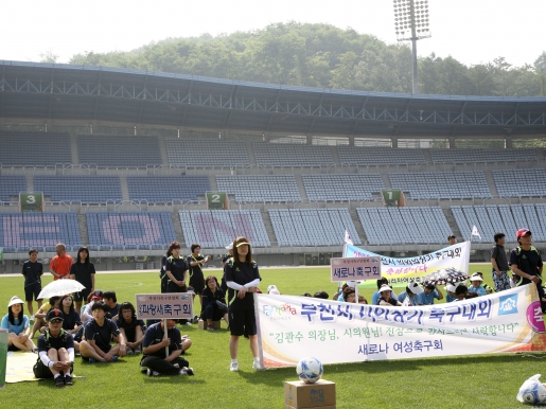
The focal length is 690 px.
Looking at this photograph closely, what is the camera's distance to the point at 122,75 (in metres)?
52.7

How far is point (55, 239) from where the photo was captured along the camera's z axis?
50265 mm

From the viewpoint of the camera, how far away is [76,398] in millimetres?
8540

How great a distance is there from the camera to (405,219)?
192ft

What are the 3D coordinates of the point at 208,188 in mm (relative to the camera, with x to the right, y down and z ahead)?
(-5554, -1411, 59060)

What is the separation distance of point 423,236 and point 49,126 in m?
33.3

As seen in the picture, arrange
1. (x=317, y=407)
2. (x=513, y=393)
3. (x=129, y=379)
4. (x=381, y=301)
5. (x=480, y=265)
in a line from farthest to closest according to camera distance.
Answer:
1. (x=480, y=265)
2. (x=381, y=301)
3. (x=129, y=379)
4. (x=513, y=393)
5. (x=317, y=407)

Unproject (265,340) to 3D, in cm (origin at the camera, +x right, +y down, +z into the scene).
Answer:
(-11, 201, 1016)

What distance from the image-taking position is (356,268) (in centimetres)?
1298

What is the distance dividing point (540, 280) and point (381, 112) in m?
50.8

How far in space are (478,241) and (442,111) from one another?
14.0 metres

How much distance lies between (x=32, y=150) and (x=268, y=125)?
2088 cm

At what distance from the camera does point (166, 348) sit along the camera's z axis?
34.1ft

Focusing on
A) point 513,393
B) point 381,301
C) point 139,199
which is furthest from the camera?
point 139,199

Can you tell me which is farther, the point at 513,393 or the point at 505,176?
the point at 505,176

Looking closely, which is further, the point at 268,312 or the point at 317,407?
the point at 268,312

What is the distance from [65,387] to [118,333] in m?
2.62

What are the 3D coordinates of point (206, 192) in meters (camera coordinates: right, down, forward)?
(-5.65, -1.03, 58.12)

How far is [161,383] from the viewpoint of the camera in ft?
31.3

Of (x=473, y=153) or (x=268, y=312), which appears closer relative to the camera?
(x=268, y=312)

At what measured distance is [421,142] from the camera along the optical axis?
67.4 m

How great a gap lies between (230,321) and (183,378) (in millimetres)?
1092

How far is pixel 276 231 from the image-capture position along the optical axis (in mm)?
55578
